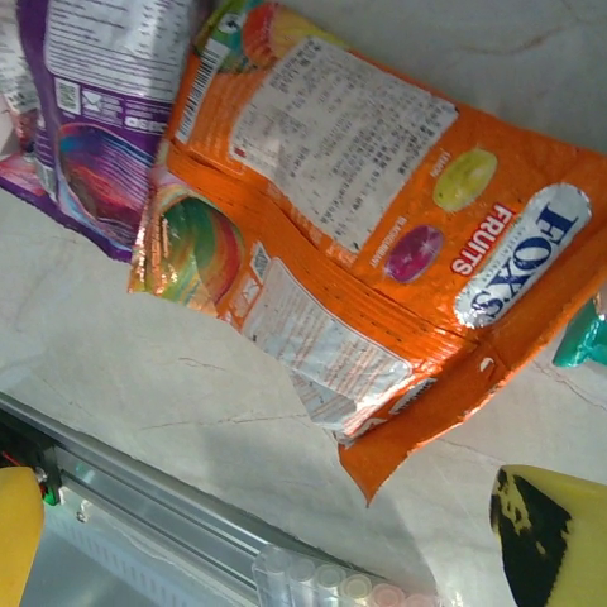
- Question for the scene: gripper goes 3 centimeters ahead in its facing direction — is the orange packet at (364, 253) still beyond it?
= yes
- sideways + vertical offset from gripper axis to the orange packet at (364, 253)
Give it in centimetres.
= 3.0 to the right; 2.2 up
